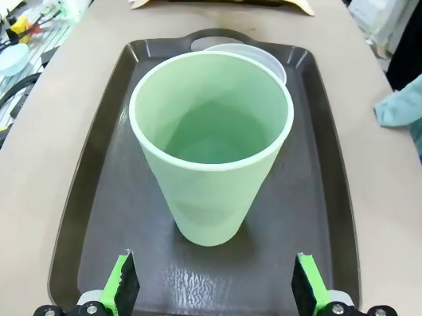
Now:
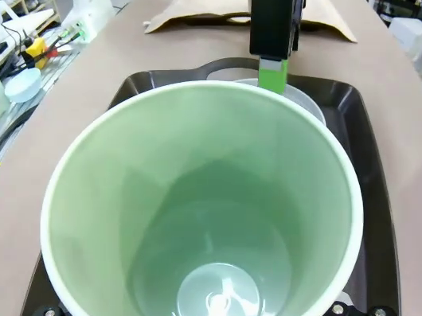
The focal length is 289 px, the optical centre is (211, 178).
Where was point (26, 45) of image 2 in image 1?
[10, 23]
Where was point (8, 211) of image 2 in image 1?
[29, 157]
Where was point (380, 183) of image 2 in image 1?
[329, 117]
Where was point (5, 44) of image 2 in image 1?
out of view
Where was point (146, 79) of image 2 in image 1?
[141, 47]
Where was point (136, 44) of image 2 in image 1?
[125, 18]
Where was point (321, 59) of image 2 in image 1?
[283, 29]
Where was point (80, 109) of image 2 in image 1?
[83, 72]
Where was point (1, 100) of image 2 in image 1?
out of view
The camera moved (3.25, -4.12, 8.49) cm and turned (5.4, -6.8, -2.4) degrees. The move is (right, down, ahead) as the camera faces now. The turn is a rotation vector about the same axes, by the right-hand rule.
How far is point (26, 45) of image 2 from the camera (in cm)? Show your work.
In image 1: (10, 23)
Lens distortion: too large to triangulate
Estimated depth ≈ 67.0 cm
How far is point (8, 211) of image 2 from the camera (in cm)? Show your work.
In image 1: (29, 157)
Lens distortion: too large to triangulate
Estimated depth ≈ 27.0 cm
